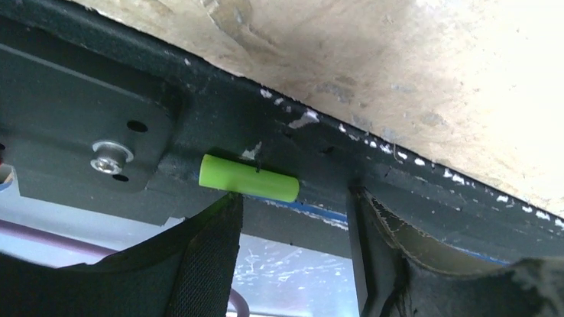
1. If the black base rail at (80, 95) were nudged slightly to the left from the camera's view, would the black base rail at (80, 95) and the green marker cap at (249, 177) end up closer together or further apart?
further apart
2. Tap the black base rail at (80, 95) on its right side, camera view. Does the black base rail at (80, 95) end up farther or closer, relative to the green marker cap at (249, 177)?
farther
